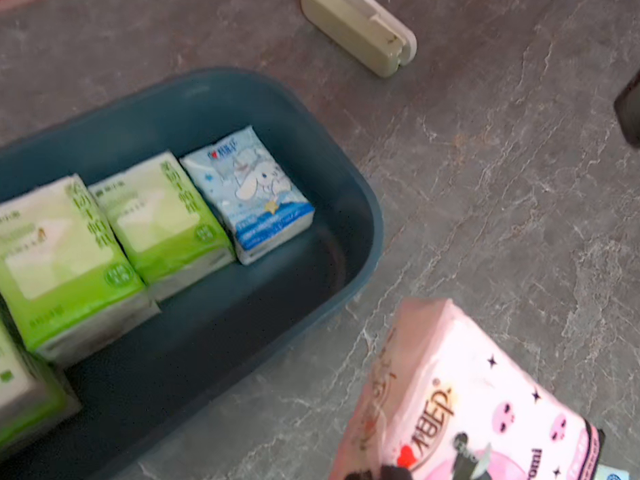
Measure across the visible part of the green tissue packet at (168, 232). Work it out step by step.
Real size ≈ 7.7 cm
Edge pixels: (132, 167), (196, 281)
Size in pixels = √((196 − 132)² + (281 − 167)²) = 131 px
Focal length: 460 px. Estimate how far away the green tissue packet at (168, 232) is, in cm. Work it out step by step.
Distance = focal length × real size / size in pixels = 460 × 7.7 / 131 = 27.0 cm
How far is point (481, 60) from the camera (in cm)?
43.3
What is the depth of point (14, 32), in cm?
34.7
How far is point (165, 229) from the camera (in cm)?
26.6
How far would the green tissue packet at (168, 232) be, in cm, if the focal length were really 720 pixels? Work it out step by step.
Distance = focal length × real size / size in pixels = 720 × 7.7 / 131 = 42.3 cm
